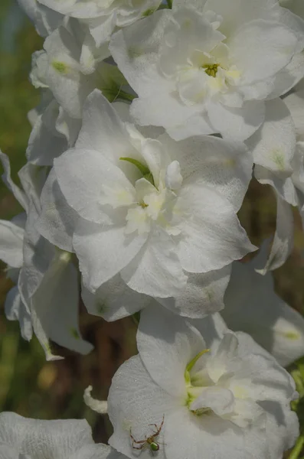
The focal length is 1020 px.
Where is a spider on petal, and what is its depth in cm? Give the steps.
Location: (148, 439)
Edges: (134, 448), (164, 420)
Size in the image = √((164 − 134)² + (448 − 420)²) = 41 px
True size ≈ 1.0 cm
Depth = focal length × true size / size in the image = 1020 × 1.0 / 41 = 24.9 cm
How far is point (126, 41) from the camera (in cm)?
25.8
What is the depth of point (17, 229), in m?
0.304
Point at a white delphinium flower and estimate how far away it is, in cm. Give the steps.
Location: (151, 203)
Edges: (54, 163), (253, 247)
Size in the image = √((253 − 54)² + (247 − 163)²) = 216 px
True size ≈ 5.4 cm
Depth = focal length × true size / size in the image = 1020 × 5.4 / 216 = 25.5 cm
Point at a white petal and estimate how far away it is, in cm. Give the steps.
Location: (59, 305)
Edges: (56, 254), (63, 346)
Size in the image = √((63 − 56)² + (346 − 254)²) = 92 px
True size ≈ 2.7 cm
Depth = focal length × true size / size in the image = 1020 × 2.7 / 92 = 29.9 cm
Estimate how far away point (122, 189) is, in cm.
25.8
